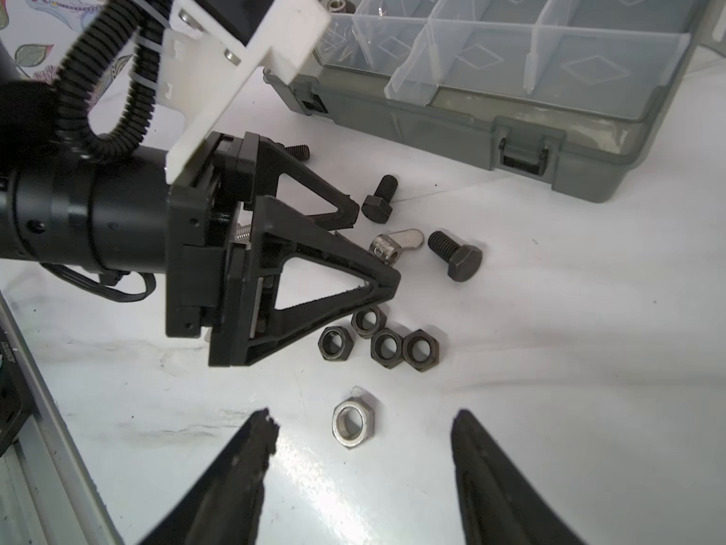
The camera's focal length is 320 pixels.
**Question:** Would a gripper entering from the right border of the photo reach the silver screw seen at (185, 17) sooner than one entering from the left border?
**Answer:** no

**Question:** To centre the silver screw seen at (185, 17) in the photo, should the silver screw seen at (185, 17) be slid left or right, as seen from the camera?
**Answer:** right

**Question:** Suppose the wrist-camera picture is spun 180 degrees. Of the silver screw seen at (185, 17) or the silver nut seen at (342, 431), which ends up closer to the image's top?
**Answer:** the silver nut

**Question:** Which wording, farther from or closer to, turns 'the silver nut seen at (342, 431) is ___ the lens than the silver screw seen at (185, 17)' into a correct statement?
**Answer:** farther from

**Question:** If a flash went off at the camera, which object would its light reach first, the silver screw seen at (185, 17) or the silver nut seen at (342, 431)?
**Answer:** the silver screw

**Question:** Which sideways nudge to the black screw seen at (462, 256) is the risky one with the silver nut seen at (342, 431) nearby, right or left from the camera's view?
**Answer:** left

